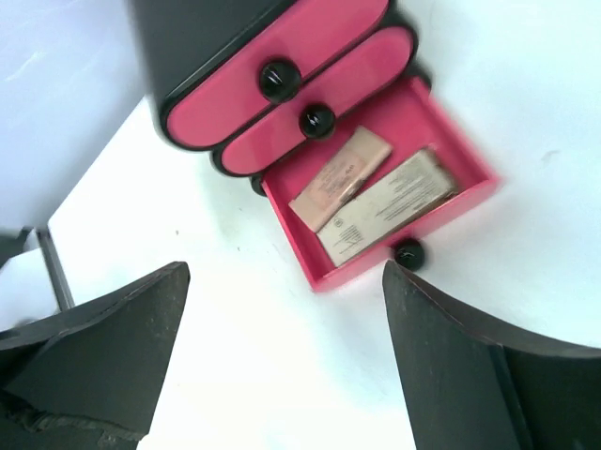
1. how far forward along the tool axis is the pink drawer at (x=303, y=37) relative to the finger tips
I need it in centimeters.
About 17.9cm
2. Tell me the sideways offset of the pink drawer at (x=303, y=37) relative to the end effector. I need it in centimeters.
Right 0.7cm
